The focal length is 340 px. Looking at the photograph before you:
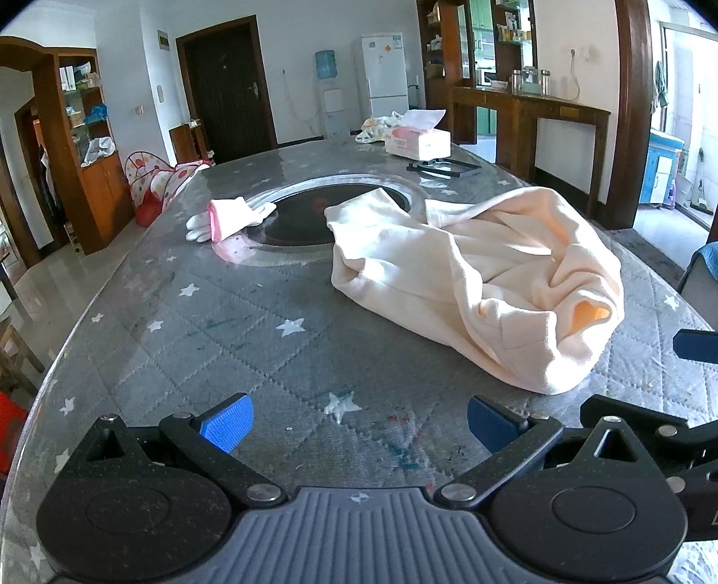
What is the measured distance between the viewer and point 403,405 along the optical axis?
7.78 inches

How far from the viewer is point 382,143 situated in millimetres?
779

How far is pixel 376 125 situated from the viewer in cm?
83.6

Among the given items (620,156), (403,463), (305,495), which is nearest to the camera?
(305,495)

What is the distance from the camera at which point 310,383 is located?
0.716 feet

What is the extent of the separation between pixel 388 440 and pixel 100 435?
0.15 meters

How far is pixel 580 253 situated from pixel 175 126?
4.27m

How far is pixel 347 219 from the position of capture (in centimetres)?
36.8

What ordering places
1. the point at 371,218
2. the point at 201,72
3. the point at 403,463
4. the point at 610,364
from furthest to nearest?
the point at 201,72
the point at 371,218
the point at 610,364
the point at 403,463

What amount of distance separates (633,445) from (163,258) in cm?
51.2

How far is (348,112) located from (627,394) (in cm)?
442.6

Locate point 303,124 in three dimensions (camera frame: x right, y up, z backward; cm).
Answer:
(-75.6, 248.6, -379.7)

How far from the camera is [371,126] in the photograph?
32.96 inches

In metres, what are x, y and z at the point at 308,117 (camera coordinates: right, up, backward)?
(-0.688, 2.559, -3.745)

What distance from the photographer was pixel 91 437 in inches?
2.63

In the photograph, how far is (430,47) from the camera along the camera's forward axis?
3193 mm

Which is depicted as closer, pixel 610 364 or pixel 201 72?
pixel 610 364

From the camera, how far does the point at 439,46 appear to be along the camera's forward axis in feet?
10.07

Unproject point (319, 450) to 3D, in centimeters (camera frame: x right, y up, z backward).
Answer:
(-2.4, -7.7, -18.0)

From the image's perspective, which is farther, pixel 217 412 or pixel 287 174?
pixel 287 174

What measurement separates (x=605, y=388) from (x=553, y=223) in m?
0.17

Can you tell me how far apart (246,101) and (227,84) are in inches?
14.80
